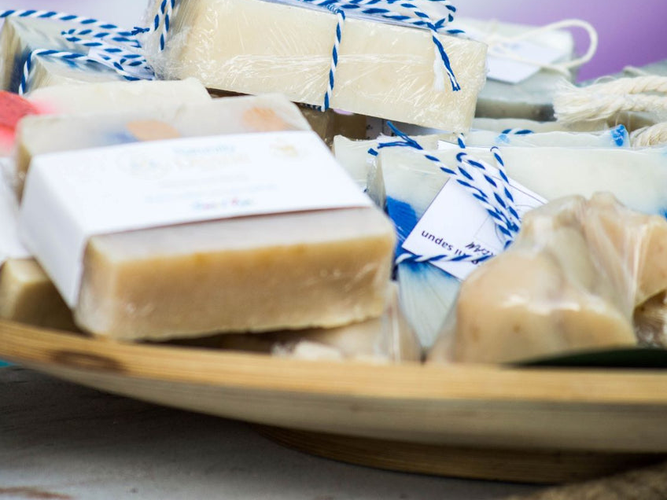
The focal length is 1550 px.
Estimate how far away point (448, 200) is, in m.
0.330
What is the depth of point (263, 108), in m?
0.303
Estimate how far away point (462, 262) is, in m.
0.321
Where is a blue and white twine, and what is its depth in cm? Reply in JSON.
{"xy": [83, 37], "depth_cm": 39.5}
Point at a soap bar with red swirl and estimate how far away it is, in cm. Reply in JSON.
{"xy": [1, 112], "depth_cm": 30.5}
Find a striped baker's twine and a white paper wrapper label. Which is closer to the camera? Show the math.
Striped baker's twine: pixel (327, 1), depth ≈ 37.9 cm
White paper wrapper label: pixel (171, 189), depth ≈ 27.3 cm
Compare the depths: 27.3 < 37.9
Closer: white paper wrapper label
